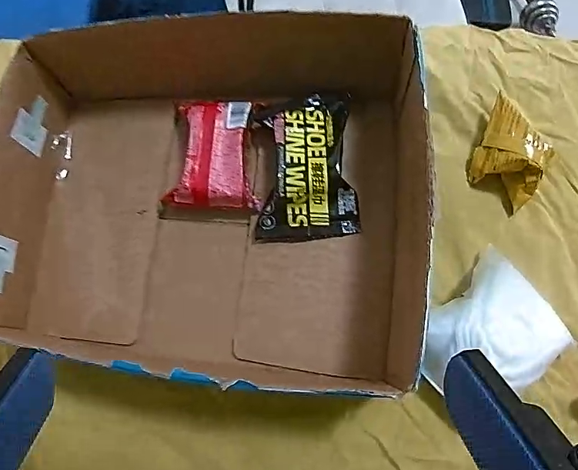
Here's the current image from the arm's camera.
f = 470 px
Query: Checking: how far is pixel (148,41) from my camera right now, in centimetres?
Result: 34.2
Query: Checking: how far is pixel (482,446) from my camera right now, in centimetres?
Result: 9.1
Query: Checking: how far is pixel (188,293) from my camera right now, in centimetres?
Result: 36.9
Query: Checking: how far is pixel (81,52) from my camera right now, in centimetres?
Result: 35.3
